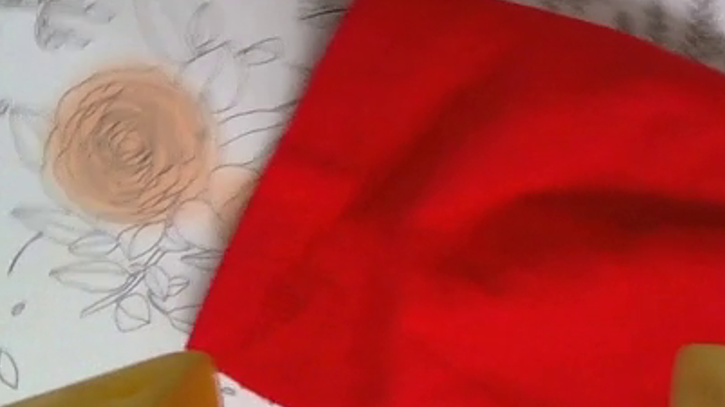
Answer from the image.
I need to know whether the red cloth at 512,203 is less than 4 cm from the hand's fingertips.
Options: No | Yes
No
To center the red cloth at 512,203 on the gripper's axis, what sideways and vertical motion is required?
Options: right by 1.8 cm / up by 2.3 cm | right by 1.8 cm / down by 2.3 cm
right by 1.8 cm / down by 2.3 cm
